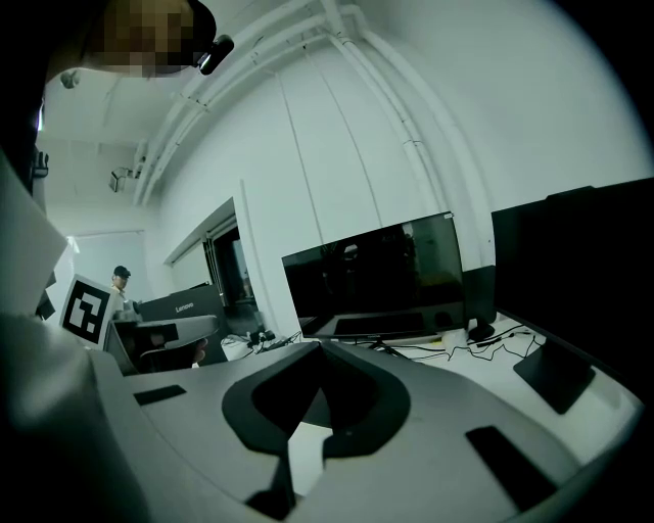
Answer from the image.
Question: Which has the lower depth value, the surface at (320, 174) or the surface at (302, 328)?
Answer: the surface at (302, 328)

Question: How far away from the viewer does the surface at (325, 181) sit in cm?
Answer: about 73.3cm

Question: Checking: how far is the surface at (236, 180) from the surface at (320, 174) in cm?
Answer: about 68.1cm

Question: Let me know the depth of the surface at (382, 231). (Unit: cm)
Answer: about 45.2cm

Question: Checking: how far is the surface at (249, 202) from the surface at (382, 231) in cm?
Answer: about 89.1cm

